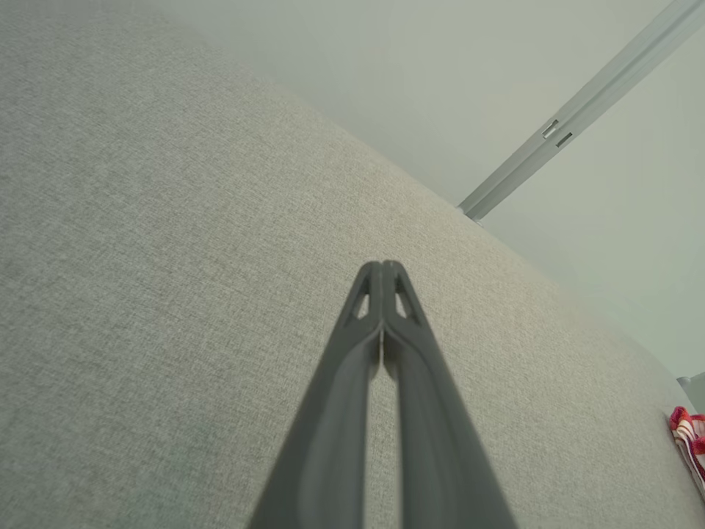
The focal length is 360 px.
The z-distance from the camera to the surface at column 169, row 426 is 16 cm.
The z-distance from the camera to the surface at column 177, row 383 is 17 cm.
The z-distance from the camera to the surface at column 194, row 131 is 26 cm.
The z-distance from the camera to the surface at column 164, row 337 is 17 cm.
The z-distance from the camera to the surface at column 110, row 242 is 18 cm.
